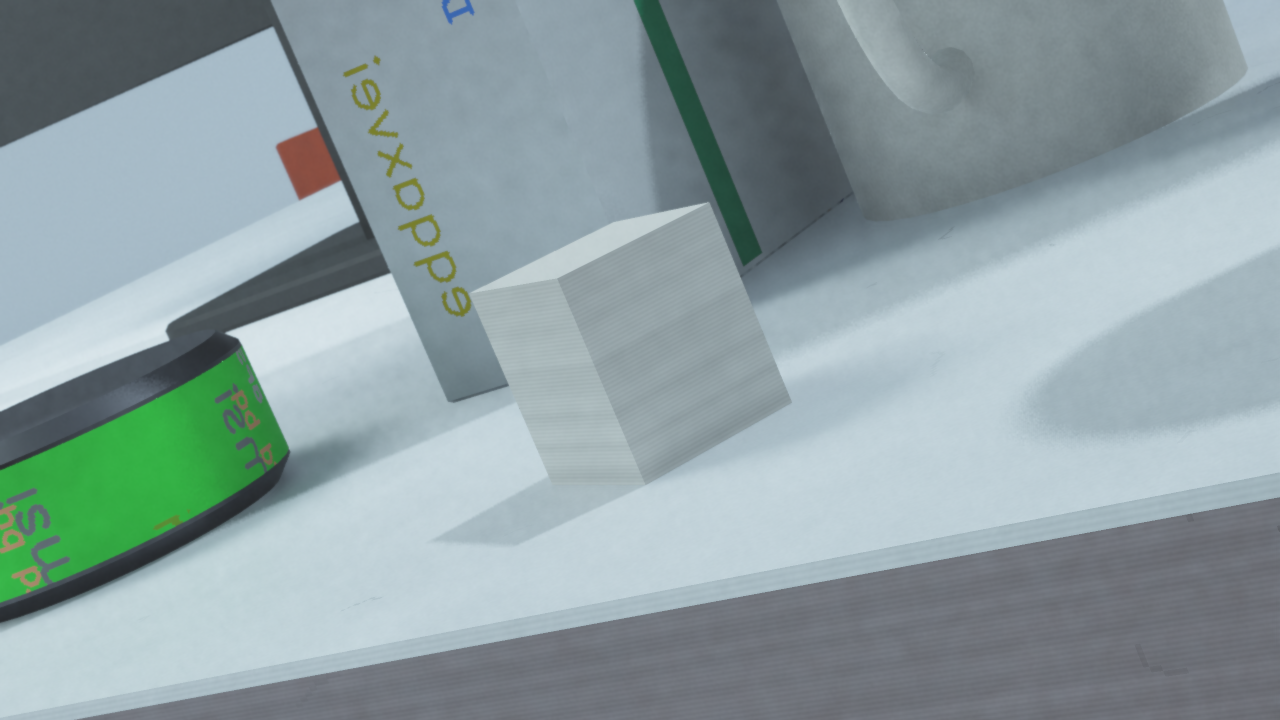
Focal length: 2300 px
- What's the distance from my viewpoint to the spot at column 660, row 669? Measure in inches. Leave out the unit.
= 11.7
- What's the distance from my viewpoint to the block near column 632, row 349? Measure in inches. Leave out the unit.
= 14.0
- What's the distance to the spot at column 1148, row 6 from the camera position? Measure in inches. Leave out the unit.
= 18.7
